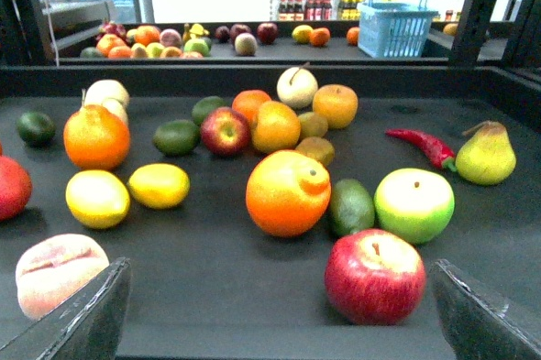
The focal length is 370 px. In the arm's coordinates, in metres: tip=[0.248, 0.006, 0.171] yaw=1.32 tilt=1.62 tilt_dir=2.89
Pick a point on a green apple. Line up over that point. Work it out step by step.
Green apple: at (413, 203)
Where the gripper would land: below the image
Gap right in the image ≈ 0.163 m
Gap up in the image ≈ 0.262 m
Image right, in the arm's axes = (cos(yaw), sin(yaw)) = (cos(1.32), sin(1.32)) = (0.248, 0.969)
Image up, in the arm's axes = (-sin(yaw), cos(yaw)) = (-0.969, 0.248)
Move = gap right × image right + gap up × image up = 0.163 × (0.248, 0.969) + 0.262 × (-0.969, 0.248) = (-0.213, 0.223) m
New position = tip + move = (0.248, 0.006) + (-0.213, 0.223) = (0.035, 0.229) m
Distance to move = √((-0.213)² + 0.223²) = 0.308 m
Lined up to begin with (within 0.02 m)? 0.308 ≥ 0.02, so no
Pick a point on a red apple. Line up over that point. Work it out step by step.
Red apple: at (375, 276)
Where the gripper would land: below the image
Gap right in the image ≈ 0.087 m
Gap up in the image ≈ 0.144 m
Image right, in the arm's axes = (cos(yaw), sin(yaw)) = (cos(1.32), sin(1.32)) = (0.248, 0.969)
Image up, in the arm's axes = (-sin(yaw), cos(yaw)) = (-0.969, 0.248)
Move = gap right × image right + gap up × image up = 0.087 × (0.248, 0.969) + 0.144 × (-0.969, 0.248) = (-0.118, 0.120) m
New position = tip + move = (0.248, 0.006) + (-0.118, 0.120) = (0.130, 0.126) m
Distance to move = √((-0.118)² + 0.120²) = 0.168 m
Lined up to begin with (within 0.02 m)? 0.168 ≥ 0.02, so no
